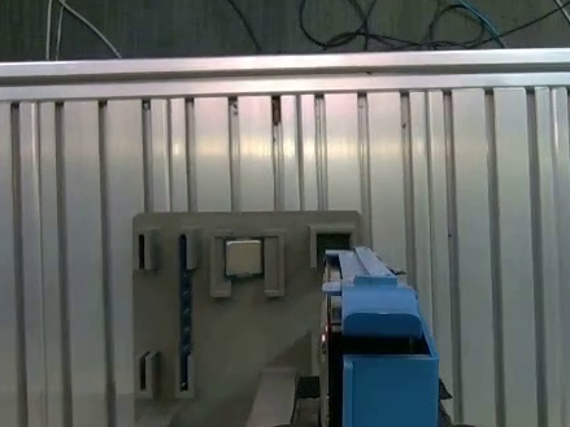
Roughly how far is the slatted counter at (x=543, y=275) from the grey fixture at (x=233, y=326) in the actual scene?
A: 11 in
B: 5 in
A: 11 in
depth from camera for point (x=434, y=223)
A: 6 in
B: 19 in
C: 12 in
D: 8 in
B: 19 in
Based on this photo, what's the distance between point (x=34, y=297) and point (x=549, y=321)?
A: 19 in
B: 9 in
A: 19 in
